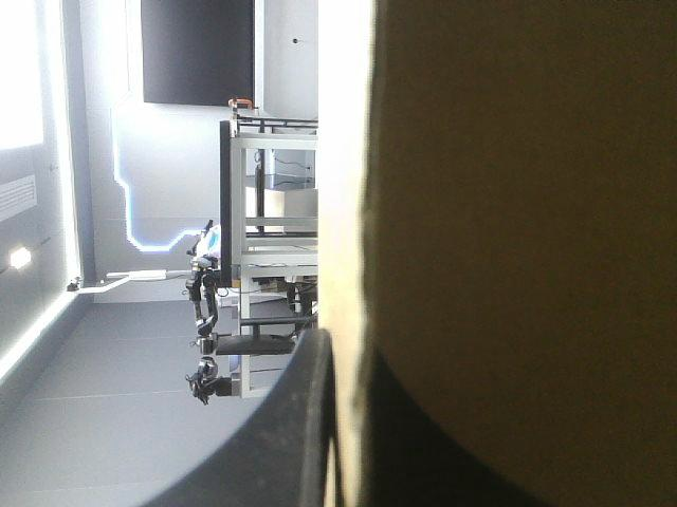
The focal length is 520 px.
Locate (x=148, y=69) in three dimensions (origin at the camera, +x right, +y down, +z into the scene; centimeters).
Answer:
(-154.6, -132.3, 438.7)

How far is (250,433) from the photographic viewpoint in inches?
2.98

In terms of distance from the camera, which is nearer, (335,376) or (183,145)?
(335,376)

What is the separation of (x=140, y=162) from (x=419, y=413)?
483.0cm

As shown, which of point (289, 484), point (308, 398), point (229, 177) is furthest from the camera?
point (229, 177)

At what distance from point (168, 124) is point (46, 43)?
42.92 inches

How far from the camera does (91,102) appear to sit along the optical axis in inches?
176.80

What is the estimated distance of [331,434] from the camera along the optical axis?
0.328 feet

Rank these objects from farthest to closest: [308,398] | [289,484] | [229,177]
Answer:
[229,177] → [308,398] → [289,484]

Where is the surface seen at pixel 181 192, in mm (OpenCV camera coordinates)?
(-1351, -309, 4632)

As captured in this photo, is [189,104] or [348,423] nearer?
[348,423]

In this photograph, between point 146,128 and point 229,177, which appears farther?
point 146,128

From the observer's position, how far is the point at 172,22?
4.330 m

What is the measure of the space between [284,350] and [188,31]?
297.9 centimetres

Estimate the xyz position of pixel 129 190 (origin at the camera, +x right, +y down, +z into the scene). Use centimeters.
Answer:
(-179.7, -32.5, 461.7)

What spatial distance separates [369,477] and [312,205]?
16.940 feet

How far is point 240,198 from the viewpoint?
2722 millimetres

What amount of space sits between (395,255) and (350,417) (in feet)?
0.091

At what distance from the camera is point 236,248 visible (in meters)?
2.727

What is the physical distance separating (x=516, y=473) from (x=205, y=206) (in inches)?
186.45

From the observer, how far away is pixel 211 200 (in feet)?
15.310

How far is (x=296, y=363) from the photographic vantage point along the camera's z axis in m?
0.097

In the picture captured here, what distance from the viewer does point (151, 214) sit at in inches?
183.83
